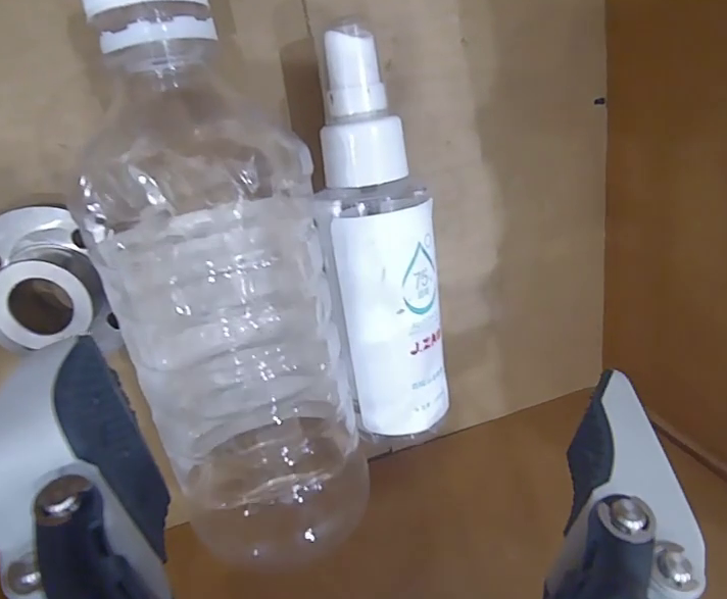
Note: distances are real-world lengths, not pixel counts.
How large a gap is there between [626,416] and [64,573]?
0.355ft

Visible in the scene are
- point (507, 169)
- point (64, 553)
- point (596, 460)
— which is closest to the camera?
point (64, 553)

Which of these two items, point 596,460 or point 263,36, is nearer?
point 596,460

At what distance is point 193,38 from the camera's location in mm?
125

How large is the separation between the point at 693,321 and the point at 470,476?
0.340 ft

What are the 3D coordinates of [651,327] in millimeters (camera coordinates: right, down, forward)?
(116, 11, 194)

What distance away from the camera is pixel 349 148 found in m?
0.147

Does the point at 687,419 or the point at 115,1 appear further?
the point at 687,419

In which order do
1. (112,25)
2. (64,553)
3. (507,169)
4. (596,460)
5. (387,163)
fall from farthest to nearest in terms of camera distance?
(507,169)
(387,163)
(112,25)
(596,460)
(64,553)

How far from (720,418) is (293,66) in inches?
7.55

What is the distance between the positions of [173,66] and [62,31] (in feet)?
0.155

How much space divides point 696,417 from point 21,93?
0.256 meters

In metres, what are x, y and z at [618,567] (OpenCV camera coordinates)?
(0.039, 0.040, 0.069)

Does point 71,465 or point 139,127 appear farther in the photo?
point 139,127

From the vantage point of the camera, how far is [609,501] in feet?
0.262

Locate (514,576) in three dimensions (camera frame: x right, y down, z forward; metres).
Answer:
(0.053, 0.097, 0.161)

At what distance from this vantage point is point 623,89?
180 millimetres

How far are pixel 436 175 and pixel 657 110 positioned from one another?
0.252 feet

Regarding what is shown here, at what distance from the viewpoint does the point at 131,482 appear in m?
0.097

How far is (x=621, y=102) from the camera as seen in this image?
0.183m

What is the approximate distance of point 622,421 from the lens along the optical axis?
10.0 cm

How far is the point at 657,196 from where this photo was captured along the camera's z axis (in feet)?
0.586

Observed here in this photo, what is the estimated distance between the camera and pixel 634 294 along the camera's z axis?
20.0 centimetres
